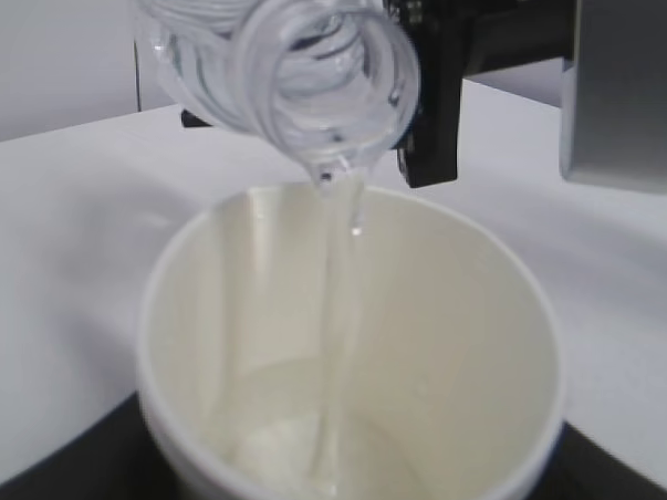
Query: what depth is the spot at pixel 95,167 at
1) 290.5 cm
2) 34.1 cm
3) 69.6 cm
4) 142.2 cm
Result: 2) 34.1 cm
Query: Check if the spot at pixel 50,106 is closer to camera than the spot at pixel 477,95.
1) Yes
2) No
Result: 1) Yes
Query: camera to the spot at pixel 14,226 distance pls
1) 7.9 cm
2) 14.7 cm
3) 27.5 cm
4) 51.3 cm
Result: 3) 27.5 cm
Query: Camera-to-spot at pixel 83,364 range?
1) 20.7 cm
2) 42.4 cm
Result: 1) 20.7 cm
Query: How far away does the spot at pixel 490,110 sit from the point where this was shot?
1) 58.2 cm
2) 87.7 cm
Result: 1) 58.2 cm
